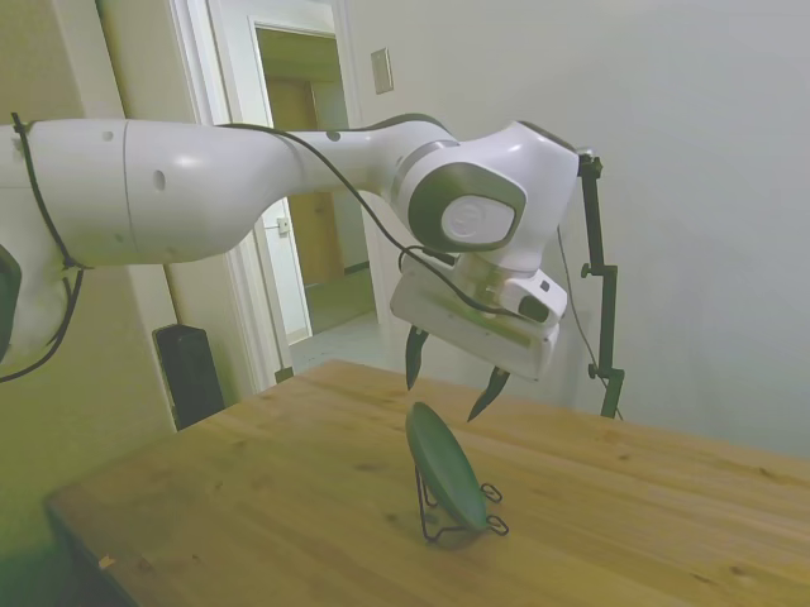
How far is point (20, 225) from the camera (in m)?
0.325
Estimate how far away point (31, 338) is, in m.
0.349
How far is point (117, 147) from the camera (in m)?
0.339
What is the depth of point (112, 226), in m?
0.343
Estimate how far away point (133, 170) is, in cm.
36.3
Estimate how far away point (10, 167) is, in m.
0.319
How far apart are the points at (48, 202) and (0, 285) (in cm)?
6.1
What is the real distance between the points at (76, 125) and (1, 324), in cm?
14.2
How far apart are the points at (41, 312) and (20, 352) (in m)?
0.032
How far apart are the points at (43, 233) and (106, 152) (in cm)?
6.8
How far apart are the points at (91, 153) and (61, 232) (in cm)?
5.7
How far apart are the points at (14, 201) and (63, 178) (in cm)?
3.3
